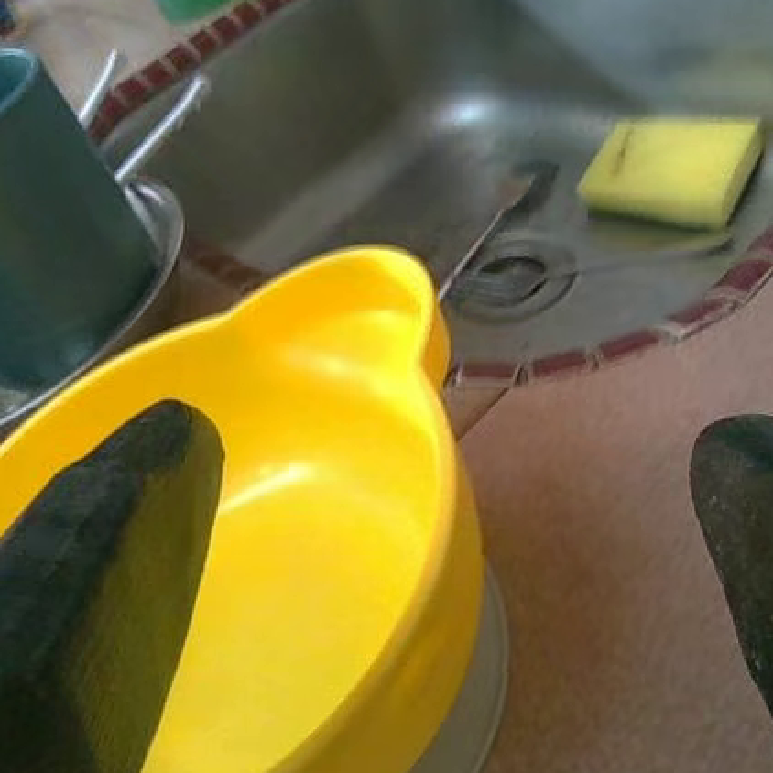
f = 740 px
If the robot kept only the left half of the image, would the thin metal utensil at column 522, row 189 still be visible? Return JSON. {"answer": "no"}
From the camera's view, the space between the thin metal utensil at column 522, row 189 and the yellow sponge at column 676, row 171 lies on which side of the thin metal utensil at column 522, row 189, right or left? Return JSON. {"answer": "right"}
